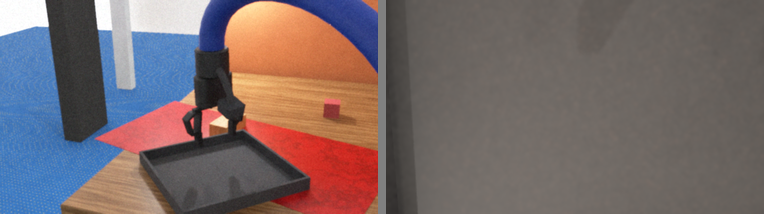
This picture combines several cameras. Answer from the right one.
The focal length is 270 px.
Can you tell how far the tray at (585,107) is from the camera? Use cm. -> 14.3 centimetres from the camera.
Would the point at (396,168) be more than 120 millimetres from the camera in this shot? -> Yes.
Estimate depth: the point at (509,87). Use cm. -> It's 14.4 centimetres away.
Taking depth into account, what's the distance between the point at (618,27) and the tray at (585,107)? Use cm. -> That's roughly 4.5 centimetres.
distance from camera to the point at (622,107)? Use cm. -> The camera is 14.1 centimetres from the point at (622,107).
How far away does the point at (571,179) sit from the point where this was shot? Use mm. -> Close to 153 millimetres.
